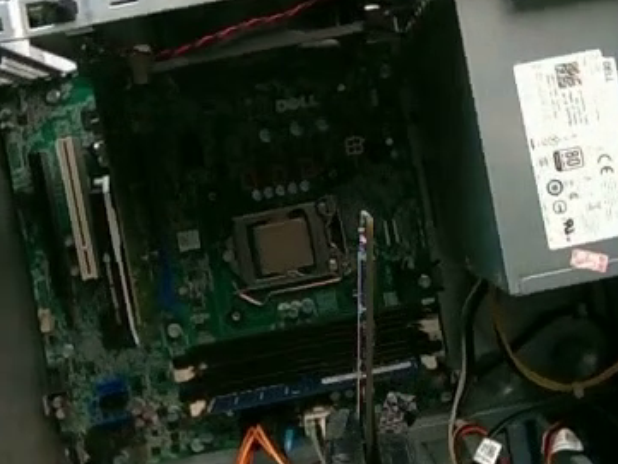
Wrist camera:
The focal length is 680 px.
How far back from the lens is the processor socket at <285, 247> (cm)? 41.5 cm.
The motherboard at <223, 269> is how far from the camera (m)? 0.420 m.
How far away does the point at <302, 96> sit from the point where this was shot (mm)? 413 mm.
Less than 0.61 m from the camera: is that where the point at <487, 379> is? Yes.
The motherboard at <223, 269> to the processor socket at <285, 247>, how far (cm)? 4.1 cm.
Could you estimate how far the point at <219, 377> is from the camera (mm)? 418 mm.
